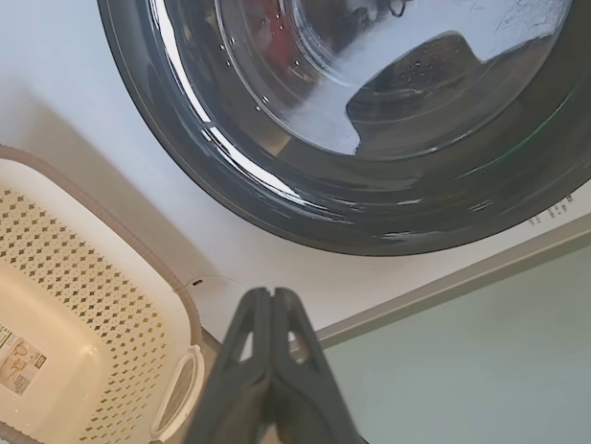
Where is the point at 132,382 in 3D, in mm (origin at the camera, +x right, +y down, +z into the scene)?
(-187, 183, 522)

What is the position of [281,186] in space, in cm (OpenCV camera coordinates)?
(-1.5, -3.6, 47.8)

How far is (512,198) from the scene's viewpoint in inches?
17.58

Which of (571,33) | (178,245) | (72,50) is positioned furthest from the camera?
(178,245)

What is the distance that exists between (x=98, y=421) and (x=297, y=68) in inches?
16.96

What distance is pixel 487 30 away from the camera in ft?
1.341

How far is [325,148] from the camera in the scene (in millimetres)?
474

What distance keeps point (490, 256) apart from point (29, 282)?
1.716ft

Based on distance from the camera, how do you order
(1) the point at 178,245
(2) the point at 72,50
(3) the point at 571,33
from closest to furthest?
(3) the point at 571,33, (2) the point at 72,50, (1) the point at 178,245

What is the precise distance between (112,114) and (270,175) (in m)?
0.193

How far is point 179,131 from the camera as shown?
0.467 m

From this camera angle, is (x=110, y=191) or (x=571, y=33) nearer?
(x=571, y=33)

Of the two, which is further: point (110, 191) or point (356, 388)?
point (356, 388)

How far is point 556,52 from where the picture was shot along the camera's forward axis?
1.300 feet

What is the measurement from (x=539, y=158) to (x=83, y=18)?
44.9cm

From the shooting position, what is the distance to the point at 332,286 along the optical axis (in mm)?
594

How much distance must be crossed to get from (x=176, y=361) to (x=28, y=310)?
184mm

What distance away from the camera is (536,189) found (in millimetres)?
438

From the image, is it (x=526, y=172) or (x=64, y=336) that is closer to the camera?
(x=526, y=172)

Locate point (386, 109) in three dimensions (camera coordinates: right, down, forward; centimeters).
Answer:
(8.8, -10.9, 46.6)

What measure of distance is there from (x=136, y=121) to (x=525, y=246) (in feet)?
1.452

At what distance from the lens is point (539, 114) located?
41.4 cm

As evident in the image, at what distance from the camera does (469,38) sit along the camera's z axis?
0.417m
